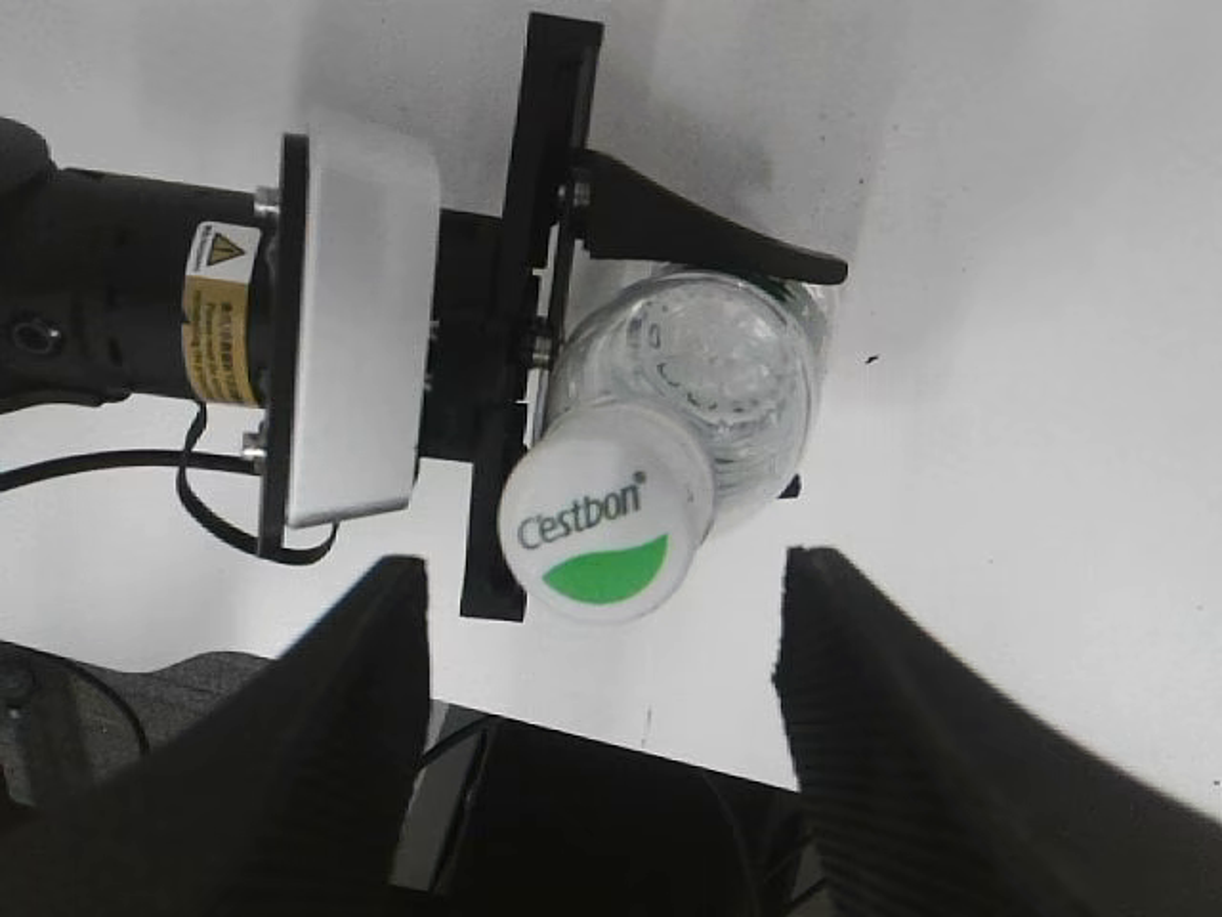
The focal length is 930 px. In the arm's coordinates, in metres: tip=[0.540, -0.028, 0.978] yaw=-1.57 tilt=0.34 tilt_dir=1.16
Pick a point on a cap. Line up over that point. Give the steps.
Cap: at (596, 528)
Spot straight below the gripper: (648, 552)
Offset right in the image: about -0.008 m
Offset up in the image: about 0.003 m
Image right, in the arm's axes = (cos(yaw), sin(yaw)) = (cos(-1.57), sin(-1.57)) = (0.001, -1.000)
Image up, in the arm's axes = (-sin(yaw), cos(yaw)) = (1.000, 0.001)
Move = offset right * image right + offset up * image up = -0.008 * (0.001, -1.000) + 0.003 * (1.000, 0.001) = (0.003, 0.008) m
Goal = tip + move = (0.540, -0.028) + (0.003, 0.008) = (0.543, -0.020) m
Distance to move = sqrt(0.003^2 + 0.008^2) = 0.009 m
Lined up already (within 0.02 m)? 0.009 < 0.02, so yes
